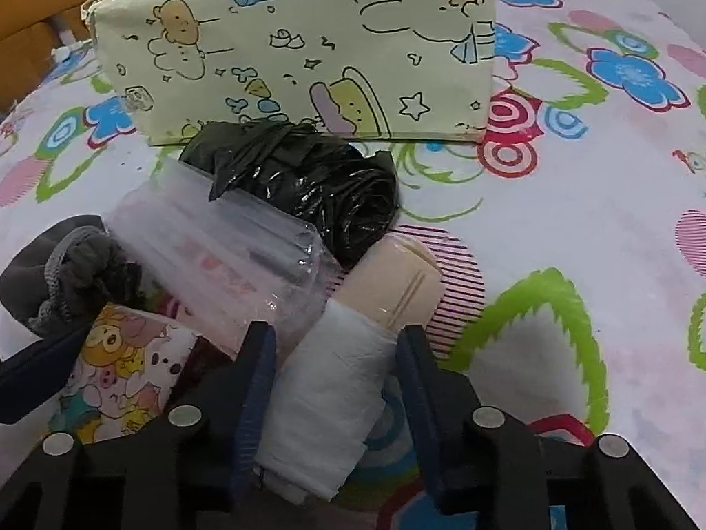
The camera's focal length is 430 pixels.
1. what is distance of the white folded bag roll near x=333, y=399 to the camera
About 10.7 cm.
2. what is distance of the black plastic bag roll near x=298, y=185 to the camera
About 14.8 cm.
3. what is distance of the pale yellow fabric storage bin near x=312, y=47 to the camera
About 16.8 cm.
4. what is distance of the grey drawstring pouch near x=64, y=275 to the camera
About 13.1 cm.
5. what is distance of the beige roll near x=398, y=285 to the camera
About 12.5 cm.
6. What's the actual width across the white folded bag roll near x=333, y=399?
Around 2.6 cm, I'd say.
